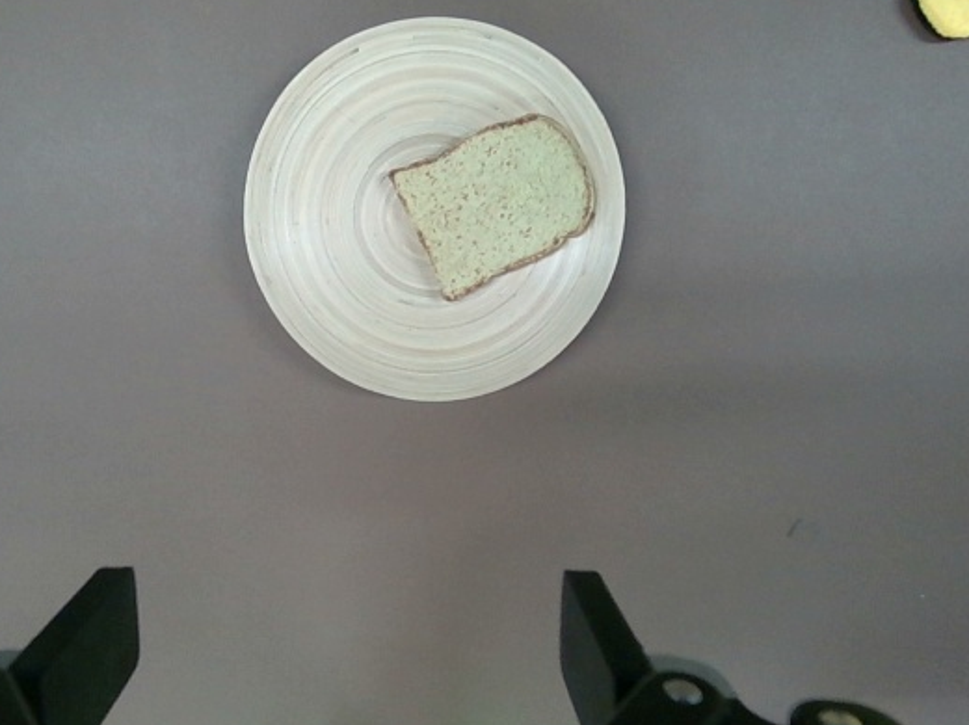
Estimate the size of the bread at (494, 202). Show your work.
Physical span ≈ 14.2 cm
Edges: (419, 237), (585, 161)
Apparent span = √((585 − 419)² + (237 − 161)²) = 183 px
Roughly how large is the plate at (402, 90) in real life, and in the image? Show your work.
Physical span ≈ 30.3 cm
Edges: (418, 398), (450, 18)
Apparent span = √((450 − 418)² + (398 − 18)²) = 381 px
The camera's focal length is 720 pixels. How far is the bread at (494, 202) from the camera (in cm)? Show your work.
Depth = focal length × physical span / apparent span = 720 × 14.2 / 183 = 55.9 cm
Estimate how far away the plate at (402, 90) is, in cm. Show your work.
Depth = focal length × physical span / apparent span = 720 × 30.3 / 381 = 57.3 cm
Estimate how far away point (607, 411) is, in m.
0.640
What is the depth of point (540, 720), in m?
0.694
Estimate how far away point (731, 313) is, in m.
0.619
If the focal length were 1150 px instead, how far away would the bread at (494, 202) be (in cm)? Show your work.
Depth = focal length × physical span / apparent span = 1150 × 14.2 / 183 = 89.2 cm
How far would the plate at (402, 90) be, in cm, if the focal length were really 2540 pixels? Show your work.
Depth = focal length × physical span / apparent span = 2540 × 30.3 / 381 = 202.0 cm
